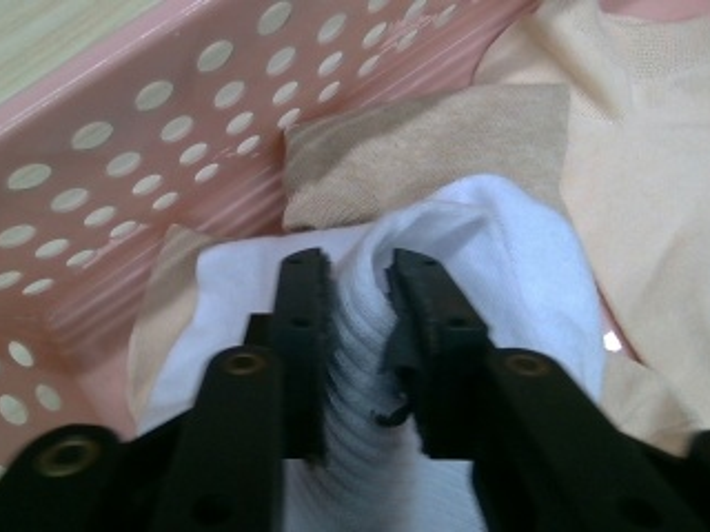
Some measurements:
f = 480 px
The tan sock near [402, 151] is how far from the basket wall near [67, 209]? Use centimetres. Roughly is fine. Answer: approx 9 cm
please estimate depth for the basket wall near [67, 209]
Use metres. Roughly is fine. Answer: Close to 0.11 m.
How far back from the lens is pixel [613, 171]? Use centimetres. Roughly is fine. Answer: Pixel [613, 171] sits about 17 cm away.
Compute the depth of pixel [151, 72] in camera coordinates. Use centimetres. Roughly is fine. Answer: Close to 9 cm.
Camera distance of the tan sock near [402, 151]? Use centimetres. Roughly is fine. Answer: 15 cm, roughly.
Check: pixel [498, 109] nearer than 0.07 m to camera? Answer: No
